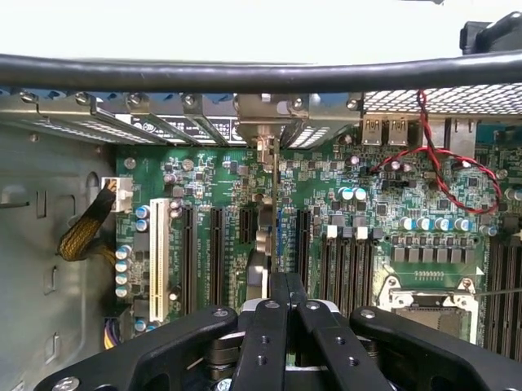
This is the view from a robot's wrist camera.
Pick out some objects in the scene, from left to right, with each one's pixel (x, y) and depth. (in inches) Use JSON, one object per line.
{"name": "black yellow cable bundle", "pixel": [79, 243], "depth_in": 6.5}
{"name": "black yellow cable bundle", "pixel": [111, 339], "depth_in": 8.0}
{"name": "blue silver capacitor", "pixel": [121, 291], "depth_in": 8.9}
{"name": "blue silver capacitor", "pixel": [121, 278], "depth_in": 8.9}
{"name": "blue silver capacitor", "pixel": [121, 265], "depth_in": 8.9}
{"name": "blue silver capacitor", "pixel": [124, 252], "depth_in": 8.9}
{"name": "blue silver capacitor", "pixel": [140, 325], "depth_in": 9.0}
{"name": "blue silver capacitor", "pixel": [141, 225], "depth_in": 8.9}
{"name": "blue silver capacitor", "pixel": [142, 212], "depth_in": 8.9}
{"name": "white PCI slot", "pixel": [159, 208], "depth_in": 8.7}
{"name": "black memory slot", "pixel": [189, 266], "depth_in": 9.0}
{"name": "black memory slot", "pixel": [217, 244], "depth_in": 9.0}
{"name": "black memory slot", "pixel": [303, 218], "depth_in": 8.9}
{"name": "black memory slot", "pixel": [327, 244], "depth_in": 9.1}
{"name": "black memory slot", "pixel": [342, 249], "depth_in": 9.0}
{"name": "green motherboard", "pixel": [351, 232], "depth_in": 8.5}
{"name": "black memory slot", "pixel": [502, 336], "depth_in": 9.3}

